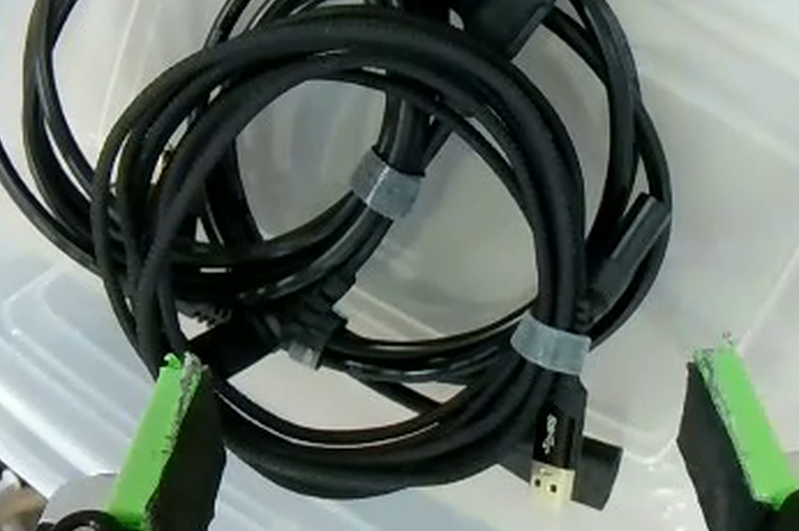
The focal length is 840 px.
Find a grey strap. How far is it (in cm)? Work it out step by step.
Position in the image: (543, 345)
Endpoints: (513, 333), (585, 359)
Apparent size = √((585 − 513)² + (359 − 333)²) = 77 px
Actual size ≈ 2.0 cm
Distance = focal length × actual size / apparent size = 840 × 2.0 / 77 = 21.8 cm
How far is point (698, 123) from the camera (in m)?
0.245
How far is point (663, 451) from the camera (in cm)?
26.9
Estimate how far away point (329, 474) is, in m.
0.205
